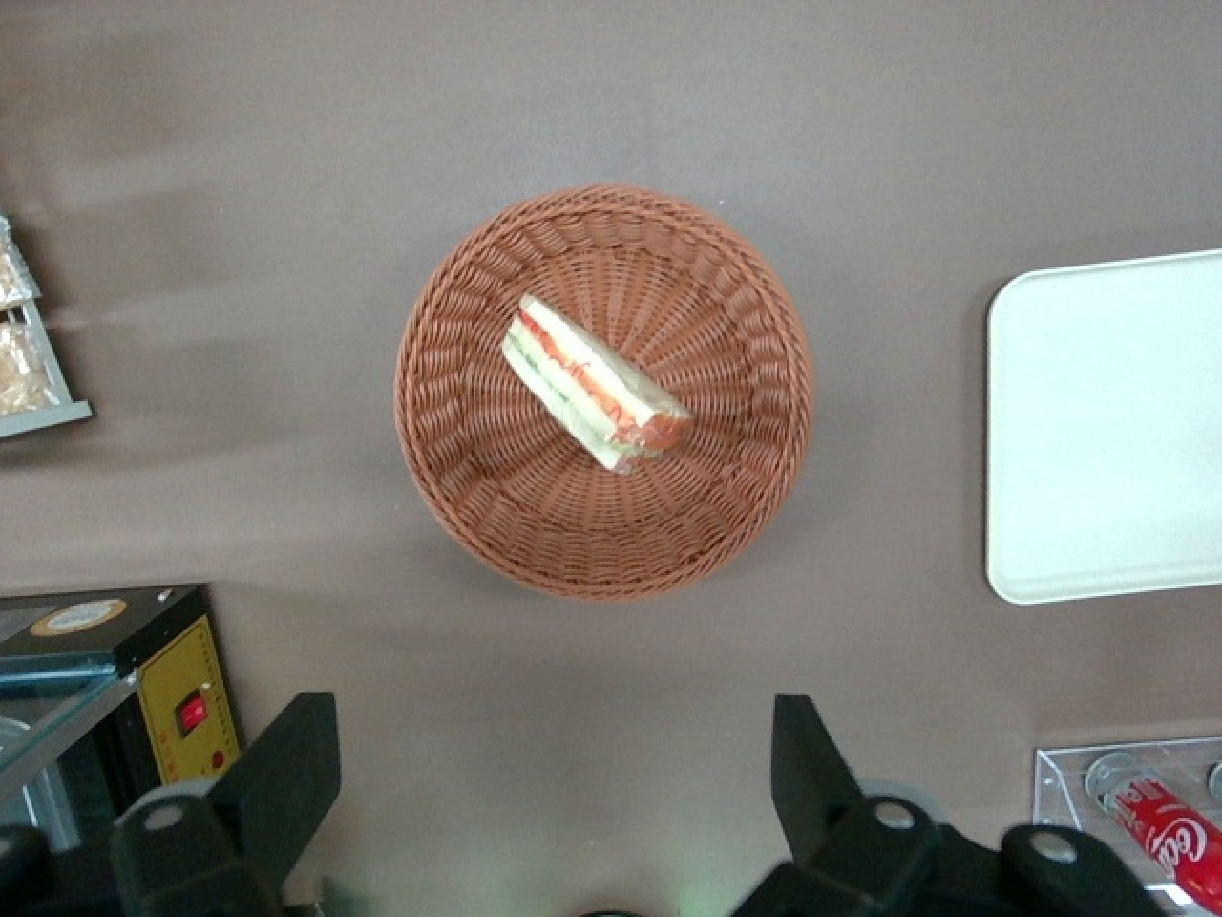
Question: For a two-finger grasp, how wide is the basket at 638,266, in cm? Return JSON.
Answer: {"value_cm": 29.1}

